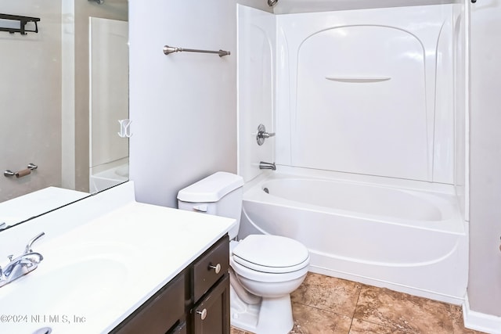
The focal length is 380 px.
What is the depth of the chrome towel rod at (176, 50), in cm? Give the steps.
Edges: (162, 50), (230, 52)
Physical size ~ 34.0 cm
Apparent size = sqrt((230 - 162)**2 + (52 - 50)**2) = 68 px
Distance from the camera = focal length * physical size / apparent size = 380 * 34.0 / 68 = 190.0 cm
